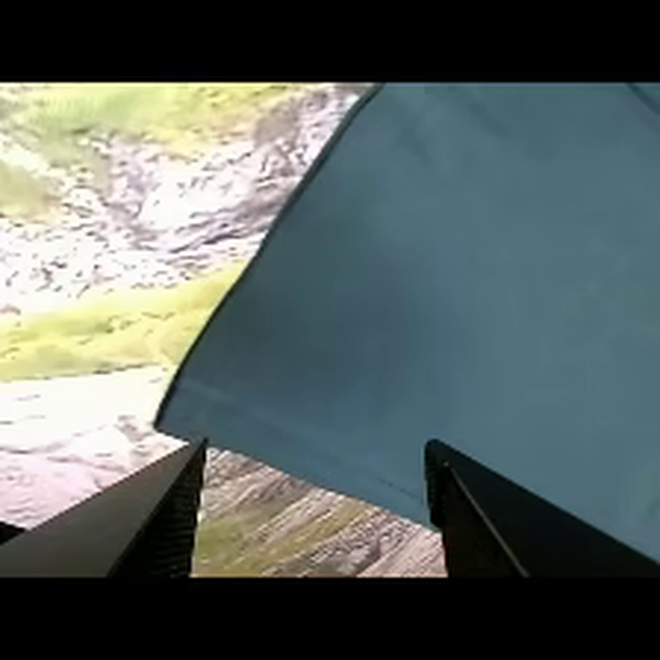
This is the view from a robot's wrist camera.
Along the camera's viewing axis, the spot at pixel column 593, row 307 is 34 cm out.
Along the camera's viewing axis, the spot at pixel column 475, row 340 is 32 cm out.
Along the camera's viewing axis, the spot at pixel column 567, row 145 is 30 cm out.
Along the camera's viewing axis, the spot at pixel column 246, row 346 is 27 cm out.
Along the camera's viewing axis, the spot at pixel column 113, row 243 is 24 cm out.
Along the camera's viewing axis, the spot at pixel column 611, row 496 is 41 cm out.
